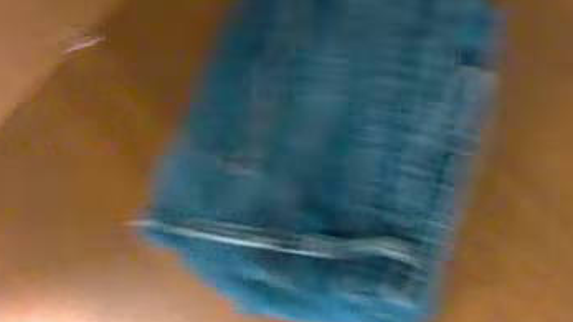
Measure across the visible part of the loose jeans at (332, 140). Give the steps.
Actual size ≈ 20.3 cm
Opposite edges: (191, 103), (467, 176)
Apparent size = sqrt((467 - 191)^2 + (176 - 103)^2) = 285 px
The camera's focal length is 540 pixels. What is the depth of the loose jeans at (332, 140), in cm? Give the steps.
Depth = focal length * actual size / apparent size = 540 * 20.3 / 285 = 38.5 cm
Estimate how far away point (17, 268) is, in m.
0.45
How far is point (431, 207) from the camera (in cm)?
34.6
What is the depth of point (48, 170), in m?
0.45
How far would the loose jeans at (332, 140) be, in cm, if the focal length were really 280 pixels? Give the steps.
Depth = focal length * actual size / apparent size = 280 * 20.3 / 285 = 19.9 cm
